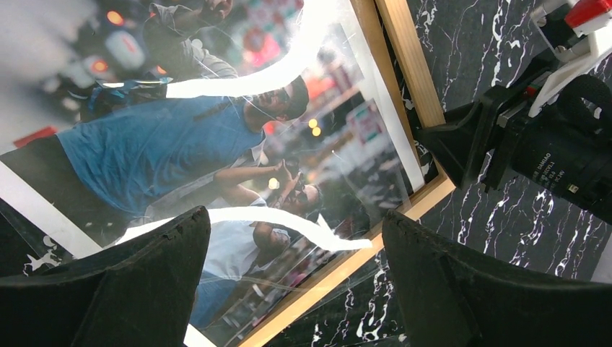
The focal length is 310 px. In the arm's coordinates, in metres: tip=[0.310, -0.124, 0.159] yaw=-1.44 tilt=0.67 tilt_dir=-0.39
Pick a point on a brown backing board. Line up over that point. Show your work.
Brown backing board: pixel (298, 301)
Spot straight below the gripper: (237, 151)
Error right in the image ≈ 0.052 m
Error up in the image ≈ -0.164 m
Image right, in the arm's axes = (cos(yaw), sin(yaw)) = (cos(-1.44), sin(-1.44)) = (0.130, -0.991)
Image up, in the arm's axes = (-sin(yaw), cos(yaw)) = (0.991, 0.130)
Move = error right * image right + error up * image up = 0.052 * (0.130, -0.991) + (-0.164) * (0.991, 0.130) = (-0.156, -0.073) m
Goal = tip + move = (0.310, -0.124) + (-0.156, -0.073) = (0.154, -0.197) m
Distance to move = sqrt((-0.156)^2 + (-0.073)^2) = 0.172 m
Lined up already (within 0.02 m)? 0.172 >= 0.02, so no
